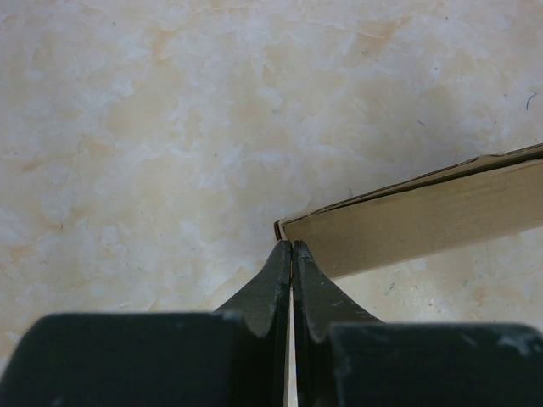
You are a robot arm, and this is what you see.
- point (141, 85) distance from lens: 0.33 m
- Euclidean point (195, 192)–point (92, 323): 0.28 m
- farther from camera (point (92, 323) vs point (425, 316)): point (425, 316)
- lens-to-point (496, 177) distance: 0.17 m
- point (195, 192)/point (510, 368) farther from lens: point (195, 192)
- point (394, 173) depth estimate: 0.31 m
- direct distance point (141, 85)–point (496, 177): 0.29 m
